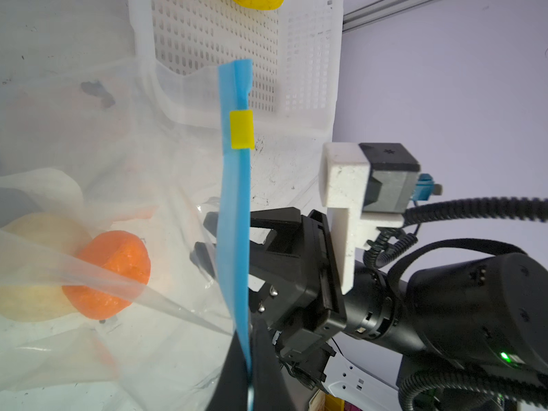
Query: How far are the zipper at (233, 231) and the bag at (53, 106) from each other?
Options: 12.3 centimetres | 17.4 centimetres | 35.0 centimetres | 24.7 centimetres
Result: 24.7 centimetres
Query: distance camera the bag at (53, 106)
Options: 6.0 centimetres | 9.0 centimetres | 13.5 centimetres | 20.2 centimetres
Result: 20.2 centimetres
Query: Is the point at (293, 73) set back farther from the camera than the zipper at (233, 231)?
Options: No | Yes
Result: Yes
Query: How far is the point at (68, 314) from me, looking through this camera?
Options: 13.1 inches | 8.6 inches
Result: 8.6 inches
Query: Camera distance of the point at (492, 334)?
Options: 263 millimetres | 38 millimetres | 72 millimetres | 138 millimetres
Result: 138 millimetres
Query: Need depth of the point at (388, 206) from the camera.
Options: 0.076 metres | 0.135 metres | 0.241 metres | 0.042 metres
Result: 0.135 metres
